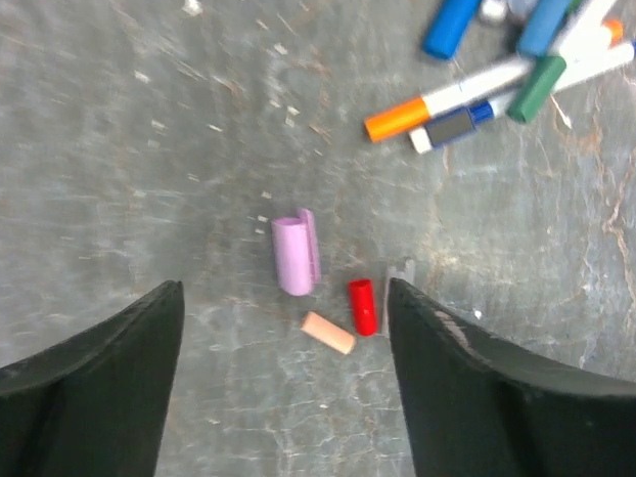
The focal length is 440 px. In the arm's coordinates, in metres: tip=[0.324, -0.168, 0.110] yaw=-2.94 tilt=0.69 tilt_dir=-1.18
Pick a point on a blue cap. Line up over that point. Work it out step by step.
Blue cap: at (459, 7)
Spot straight below the gripper: (310, 236)
Gap right in the image ~ 0.068 m
Gap up in the image ~ 0.109 m
Image right, in the arm's axes = (cos(yaw), sin(yaw)) = (cos(-2.94), sin(-2.94)) = (-0.980, -0.200)
Image up, in the arm's axes = (-sin(yaw), cos(yaw)) = (0.200, -0.980)
Move = gap right * image right + gap up * image up = 0.068 * (-0.980, -0.200) + 0.109 * (0.200, -0.980) = (-0.045, -0.120) m
Target = tip + move = (0.324, -0.168) + (-0.045, -0.120) = (0.279, -0.288) m
Length of the move = sqrt((-0.045)**2 + (-0.120)**2) = 0.128 m
Lined up to begin with (within 0.02 m)? 0.128 >= 0.02, so no
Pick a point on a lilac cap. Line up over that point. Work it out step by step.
Lilac cap: at (293, 229)
Spot straight below the gripper: (310, 236)
Gap right in the image ~ -0.007 m
Gap up in the image ~ 0.004 m
Image right, in the arm's axes = (cos(yaw), sin(yaw)) = (cos(-2.94), sin(-2.94)) = (-0.980, -0.200)
Image up, in the arm's axes = (-sin(yaw), cos(yaw)) = (0.200, -0.980)
Move = gap right * image right + gap up * image up = -0.007 * (-0.980, -0.200) + 0.004 * (0.200, -0.980) = (0.008, -0.003) m
Target = tip + move = (0.324, -0.168) + (0.008, -0.003) = (0.332, -0.171) m
Length of the move = sqrt(0.008**2 + (-0.003)**2) = 0.009 m
Lined up to begin with (within 0.02 m)? 0.009 < 0.02, so yes
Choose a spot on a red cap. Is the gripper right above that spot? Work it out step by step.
Red cap: at (360, 286)
Spot straight below the gripper: (310, 236)
Gap right in the image ~ 0.028 m
Gap up in the image ~ -0.030 m
Image right, in the arm's axes = (cos(yaw), sin(yaw)) = (cos(-2.94), sin(-2.94)) = (-0.980, -0.200)
Image up, in the arm's axes = (-sin(yaw), cos(yaw)) = (0.200, -0.980)
Move = gap right * image right + gap up * image up = 0.028 * (-0.980, -0.200) + (-0.030) * (0.200, -0.980) = (-0.033, 0.024) m
Target = tip + move = (0.324, -0.168) + (-0.033, 0.024) = (0.291, -0.144) m
Length of the move = sqrt((-0.033)**2 + 0.024**2) = 0.041 m
Lined up (within 0.02 m)? 0.041 >= 0.02, so no
